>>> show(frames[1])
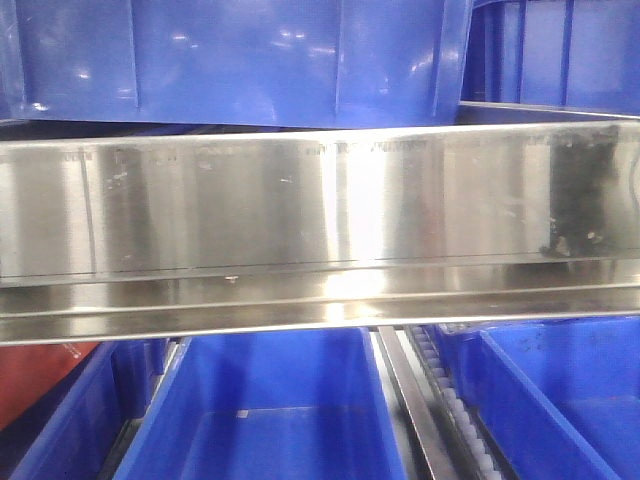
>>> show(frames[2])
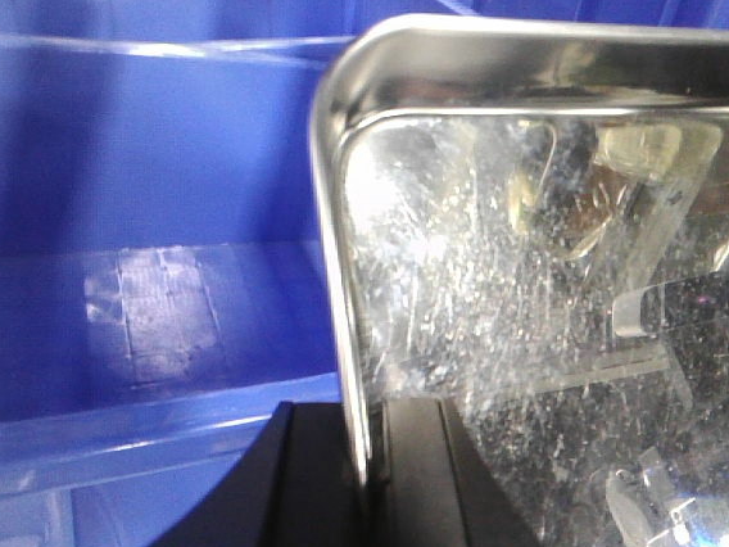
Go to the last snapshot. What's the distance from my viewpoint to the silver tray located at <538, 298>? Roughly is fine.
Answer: 7 in
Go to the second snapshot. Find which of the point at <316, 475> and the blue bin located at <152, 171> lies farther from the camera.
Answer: The blue bin located at <152, 171>
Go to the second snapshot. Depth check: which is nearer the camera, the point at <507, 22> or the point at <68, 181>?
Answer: The point at <507, 22>
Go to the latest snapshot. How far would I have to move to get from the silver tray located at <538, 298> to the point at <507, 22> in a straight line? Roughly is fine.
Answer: 3 in
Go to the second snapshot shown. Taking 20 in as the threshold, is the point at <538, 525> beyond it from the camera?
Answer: No
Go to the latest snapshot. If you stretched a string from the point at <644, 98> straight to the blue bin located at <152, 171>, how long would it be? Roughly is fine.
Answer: 15 in
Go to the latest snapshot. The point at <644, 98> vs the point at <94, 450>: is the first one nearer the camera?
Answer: Yes
